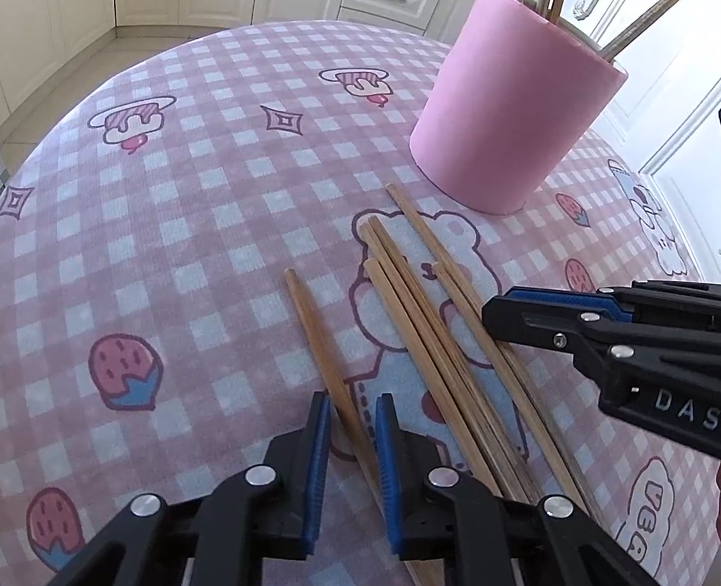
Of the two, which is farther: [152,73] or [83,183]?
[152,73]

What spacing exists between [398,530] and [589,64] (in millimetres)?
171

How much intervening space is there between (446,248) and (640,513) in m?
0.179

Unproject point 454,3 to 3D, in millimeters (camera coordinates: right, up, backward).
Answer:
(417, 1282, -1264)

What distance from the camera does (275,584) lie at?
0.294 ft

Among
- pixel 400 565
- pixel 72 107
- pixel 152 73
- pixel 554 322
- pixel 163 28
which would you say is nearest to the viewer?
pixel 400 565

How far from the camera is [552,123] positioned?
142 millimetres

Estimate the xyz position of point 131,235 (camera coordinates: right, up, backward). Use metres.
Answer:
(-0.094, 0.025, -0.134)

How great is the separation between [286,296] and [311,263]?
0.018m

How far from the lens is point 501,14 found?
11.6 cm

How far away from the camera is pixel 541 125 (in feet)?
0.470

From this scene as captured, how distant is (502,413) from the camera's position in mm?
140

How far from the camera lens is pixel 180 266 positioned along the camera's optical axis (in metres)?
0.134

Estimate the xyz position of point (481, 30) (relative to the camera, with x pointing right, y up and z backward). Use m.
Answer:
(0.053, 0.115, -0.129)

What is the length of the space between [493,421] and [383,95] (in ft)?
0.688

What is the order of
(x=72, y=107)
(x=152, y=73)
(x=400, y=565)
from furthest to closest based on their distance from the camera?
(x=72, y=107)
(x=152, y=73)
(x=400, y=565)

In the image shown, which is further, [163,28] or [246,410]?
[163,28]

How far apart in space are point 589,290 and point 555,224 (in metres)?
0.048

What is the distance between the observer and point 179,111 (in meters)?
0.177

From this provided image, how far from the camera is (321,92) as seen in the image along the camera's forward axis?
0.705 ft

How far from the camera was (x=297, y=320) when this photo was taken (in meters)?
0.137

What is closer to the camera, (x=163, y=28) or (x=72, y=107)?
(x=72, y=107)

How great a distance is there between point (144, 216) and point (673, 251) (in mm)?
411
